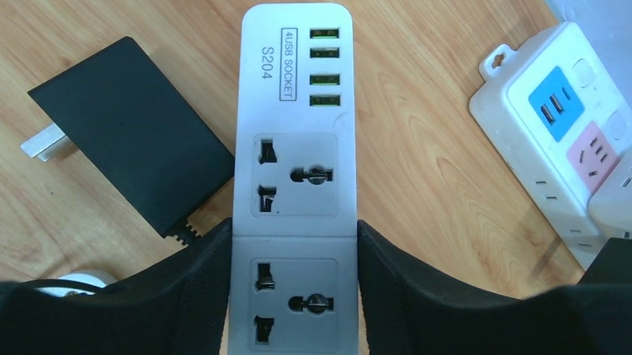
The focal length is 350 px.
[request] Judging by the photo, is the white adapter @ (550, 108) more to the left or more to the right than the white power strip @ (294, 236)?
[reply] right
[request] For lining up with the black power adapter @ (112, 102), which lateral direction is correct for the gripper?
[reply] left
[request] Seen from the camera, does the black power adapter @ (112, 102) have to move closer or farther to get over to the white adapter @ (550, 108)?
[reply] farther
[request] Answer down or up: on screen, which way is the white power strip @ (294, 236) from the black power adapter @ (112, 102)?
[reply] down
